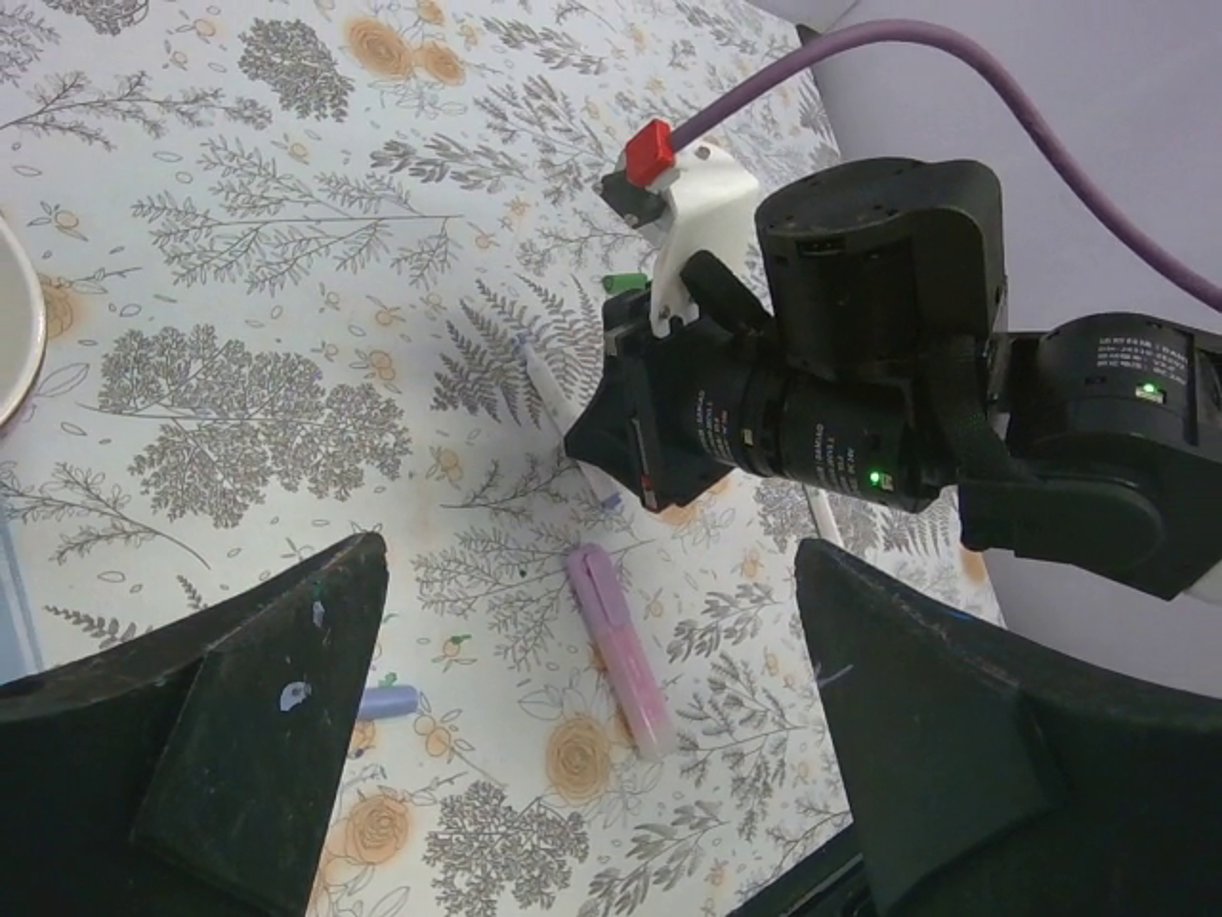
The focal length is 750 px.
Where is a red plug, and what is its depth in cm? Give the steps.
Location: (652, 149)
Edges: (626, 174), (670, 134)
Size in pixels = sqrt((670 - 626)^2 + (174 - 134)^2) = 59 px
True size ≈ 2.1 cm
Distance = focal length * true size / size in pixels = 750 * 2.1 / 59 = 26.7 cm
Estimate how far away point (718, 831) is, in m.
0.415
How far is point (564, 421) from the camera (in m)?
0.434
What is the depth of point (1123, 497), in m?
0.208
